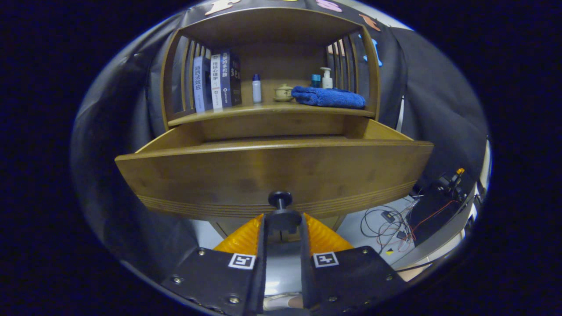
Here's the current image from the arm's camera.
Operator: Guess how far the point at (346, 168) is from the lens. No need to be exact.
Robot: Around 137 millimetres.
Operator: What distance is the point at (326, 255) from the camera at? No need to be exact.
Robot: Around 65 millimetres.
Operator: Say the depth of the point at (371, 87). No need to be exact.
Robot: Around 274 millimetres.
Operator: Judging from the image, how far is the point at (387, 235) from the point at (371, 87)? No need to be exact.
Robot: Around 1048 millimetres.
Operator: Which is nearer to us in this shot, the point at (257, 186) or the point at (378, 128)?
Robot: The point at (257, 186).
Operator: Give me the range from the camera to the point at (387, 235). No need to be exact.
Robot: Around 695 millimetres.
